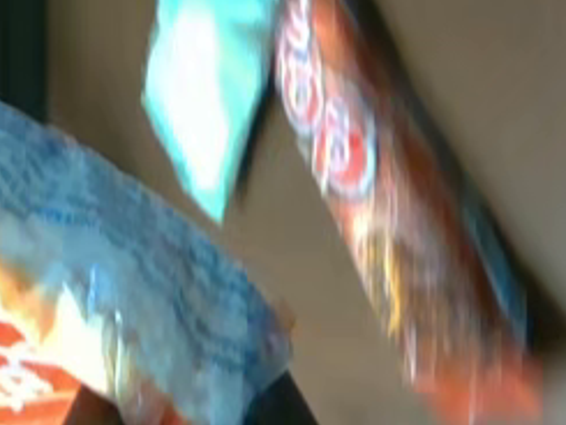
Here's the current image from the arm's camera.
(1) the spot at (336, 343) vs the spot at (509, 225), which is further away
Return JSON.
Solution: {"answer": "spot at (336, 343)"}
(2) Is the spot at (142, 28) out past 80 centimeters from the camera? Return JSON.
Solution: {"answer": false}
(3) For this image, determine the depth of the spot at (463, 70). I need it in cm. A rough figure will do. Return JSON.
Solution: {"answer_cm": 23}
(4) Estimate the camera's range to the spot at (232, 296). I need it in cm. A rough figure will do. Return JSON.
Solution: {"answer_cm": 9}
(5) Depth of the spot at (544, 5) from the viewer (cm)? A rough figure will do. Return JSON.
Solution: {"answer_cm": 20}
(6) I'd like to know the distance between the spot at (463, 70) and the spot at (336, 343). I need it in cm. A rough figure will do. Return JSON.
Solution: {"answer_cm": 11}
